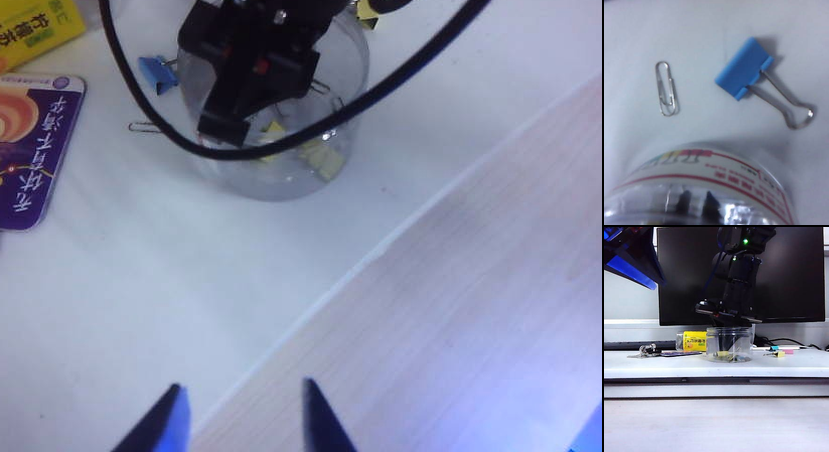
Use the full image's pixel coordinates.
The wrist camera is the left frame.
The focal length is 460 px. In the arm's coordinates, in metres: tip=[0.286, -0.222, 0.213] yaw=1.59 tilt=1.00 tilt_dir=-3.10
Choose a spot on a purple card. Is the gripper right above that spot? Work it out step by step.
Purple card: pixel (20, 150)
Going straight down, the gripper lands at: (284, 436)
Gap right in the image ≈ -0.161 m
Gap up in the image ≈ 0.151 m
Image right, in the arm's axes = (cos(yaw), sin(yaw)) = (cos(1.59), sin(1.59)) = (-0.019, 1.000)
Image up, in the arm's axes = (-sin(yaw), cos(yaw)) = (-1.000, -0.019)
Move = gap right · image right + gap up · image up = -0.161 · (-0.019, 1.000) + 0.151 · (-1.000, -0.019) = (-0.148, -0.164) m
Target = tip + move = (0.286, -0.222) + (-0.148, -0.164) = (0.138, -0.386) m
Length of the move = √((-0.148)² + (-0.164)²) = 0.221 m
Lined up (within 0.02 m)? 0.221 ≥ 0.02, so no
